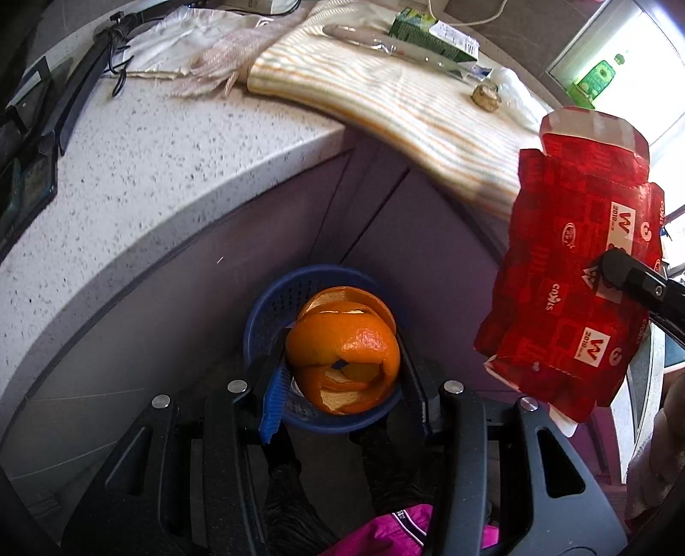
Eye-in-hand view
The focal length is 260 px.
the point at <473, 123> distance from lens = 7.6 inches.
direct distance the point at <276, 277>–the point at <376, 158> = 10.3 inches.
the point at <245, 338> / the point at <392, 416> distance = 29.1 inches.
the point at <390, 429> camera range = 32.4 inches.
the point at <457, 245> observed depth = 11.3 inches.
